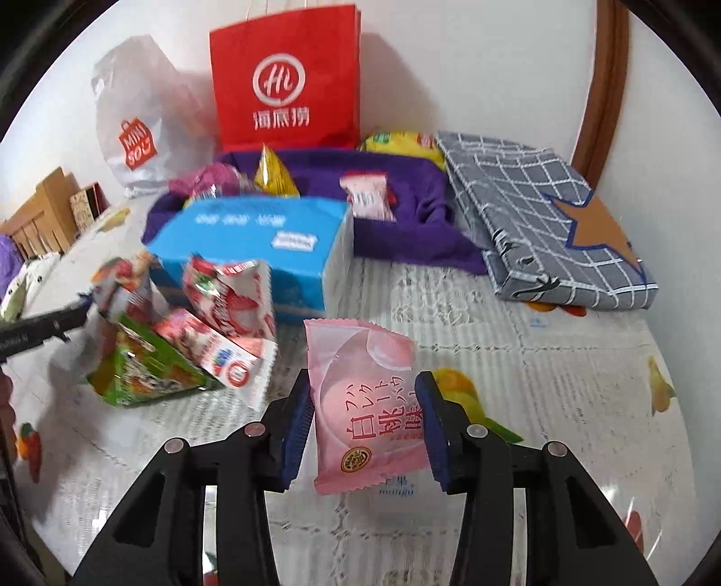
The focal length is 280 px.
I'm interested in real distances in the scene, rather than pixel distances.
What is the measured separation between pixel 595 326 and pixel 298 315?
26.4 centimetres

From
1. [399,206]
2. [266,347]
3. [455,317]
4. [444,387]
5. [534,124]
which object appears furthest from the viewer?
[534,124]

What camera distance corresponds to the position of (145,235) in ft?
0.830

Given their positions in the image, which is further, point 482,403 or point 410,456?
point 482,403

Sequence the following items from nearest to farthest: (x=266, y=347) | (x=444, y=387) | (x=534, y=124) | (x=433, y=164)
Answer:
1. (x=266, y=347)
2. (x=444, y=387)
3. (x=433, y=164)
4. (x=534, y=124)

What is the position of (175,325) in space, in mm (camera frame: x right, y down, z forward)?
(-129, 13, 157)

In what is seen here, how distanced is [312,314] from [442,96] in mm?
459

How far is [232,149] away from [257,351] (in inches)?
15.88

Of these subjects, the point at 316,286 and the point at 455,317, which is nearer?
the point at 316,286

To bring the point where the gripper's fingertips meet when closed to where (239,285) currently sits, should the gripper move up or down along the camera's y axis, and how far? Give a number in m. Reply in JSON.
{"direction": "up", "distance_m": 0.048}

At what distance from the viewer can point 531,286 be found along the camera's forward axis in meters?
0.191

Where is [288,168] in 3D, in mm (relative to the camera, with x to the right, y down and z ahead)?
(-116, -208, 372)

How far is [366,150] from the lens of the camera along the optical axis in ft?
1.175

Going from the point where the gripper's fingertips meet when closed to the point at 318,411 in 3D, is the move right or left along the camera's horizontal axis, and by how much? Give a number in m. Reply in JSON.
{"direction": "left", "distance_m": 0.018}

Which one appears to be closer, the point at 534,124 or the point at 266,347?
the point at 266,347

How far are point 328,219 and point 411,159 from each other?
24.1 cm

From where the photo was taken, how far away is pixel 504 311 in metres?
0.207

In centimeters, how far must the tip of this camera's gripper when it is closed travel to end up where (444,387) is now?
6.0

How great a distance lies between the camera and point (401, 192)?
0.328m

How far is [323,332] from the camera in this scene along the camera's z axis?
105 mm

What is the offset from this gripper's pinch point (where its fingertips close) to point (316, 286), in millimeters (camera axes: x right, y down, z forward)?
(-28, -48, 23)

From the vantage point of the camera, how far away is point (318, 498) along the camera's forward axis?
0.112 metres

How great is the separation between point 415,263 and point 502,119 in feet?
1.337

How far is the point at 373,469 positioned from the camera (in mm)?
86

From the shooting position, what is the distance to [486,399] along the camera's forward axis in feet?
0.513

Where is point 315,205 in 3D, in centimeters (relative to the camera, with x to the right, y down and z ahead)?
(-3.6, -7.3, 19.0)

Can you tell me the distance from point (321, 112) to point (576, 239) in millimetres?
380
